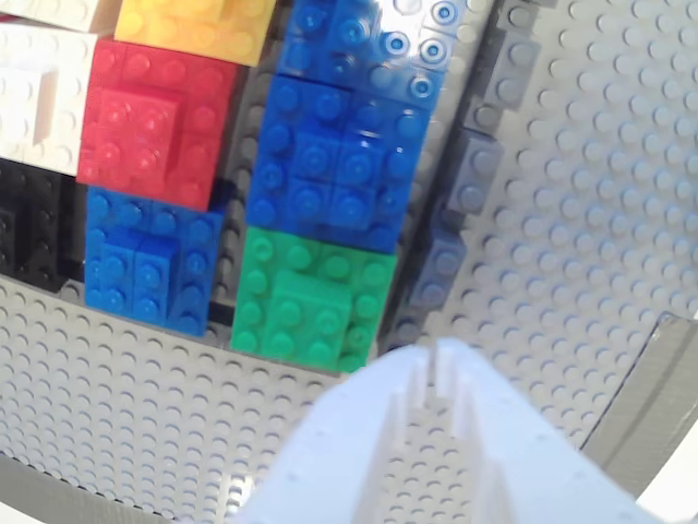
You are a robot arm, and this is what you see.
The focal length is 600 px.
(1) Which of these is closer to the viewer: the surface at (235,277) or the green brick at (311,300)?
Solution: the green brick at (311,300)
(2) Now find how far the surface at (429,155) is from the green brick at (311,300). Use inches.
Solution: 1.7 in
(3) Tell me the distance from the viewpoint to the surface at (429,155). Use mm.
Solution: 137 mm
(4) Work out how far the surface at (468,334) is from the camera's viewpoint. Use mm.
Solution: 160 mm
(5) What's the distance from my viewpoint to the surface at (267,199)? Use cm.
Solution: 11.8 cm
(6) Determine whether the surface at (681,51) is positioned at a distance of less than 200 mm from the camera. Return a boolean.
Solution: true
